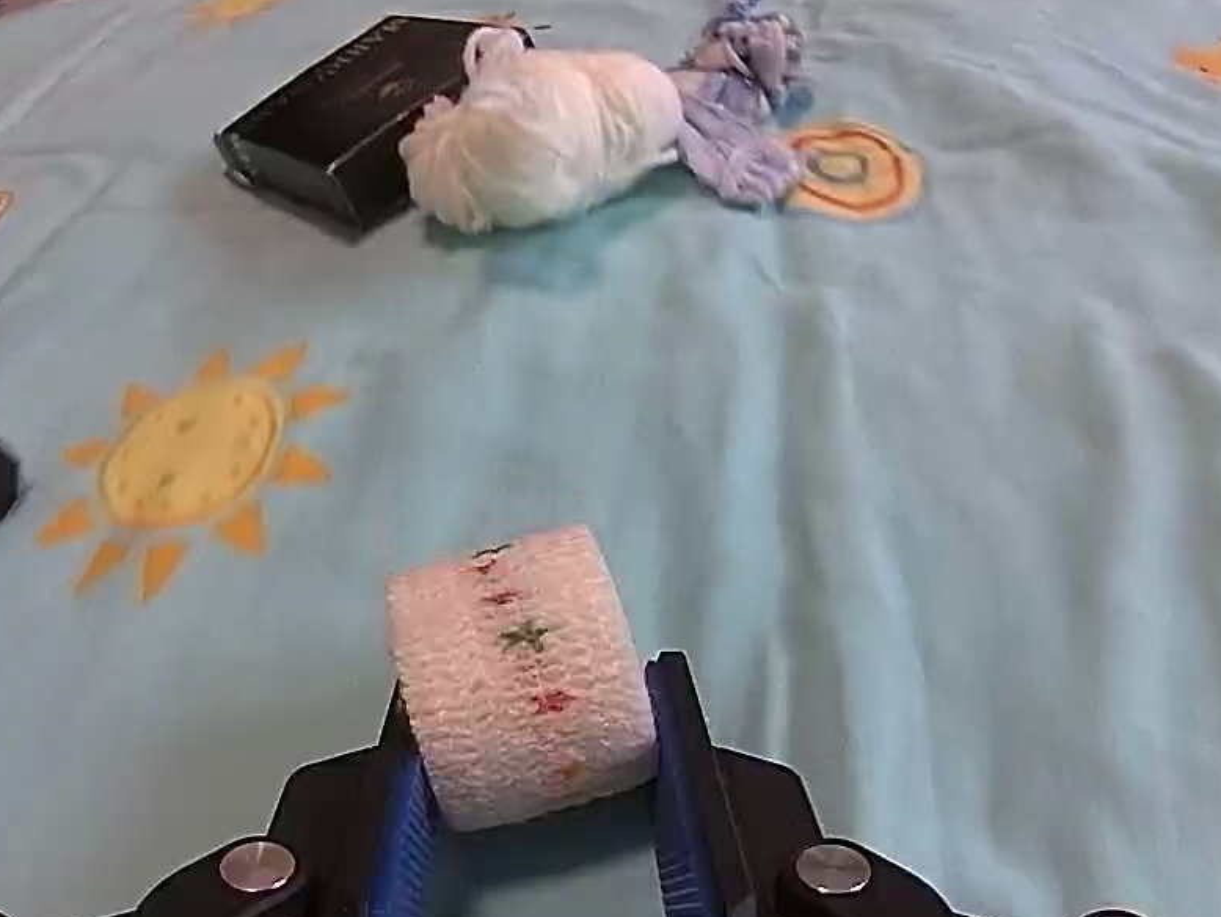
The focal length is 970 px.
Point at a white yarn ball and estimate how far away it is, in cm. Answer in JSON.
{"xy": [548, 131], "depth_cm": 18.8}
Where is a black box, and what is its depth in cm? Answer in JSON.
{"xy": [320, 138], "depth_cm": 24.1}
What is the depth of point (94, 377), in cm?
21.1
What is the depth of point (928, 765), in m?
0.111
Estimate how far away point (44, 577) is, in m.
0.166
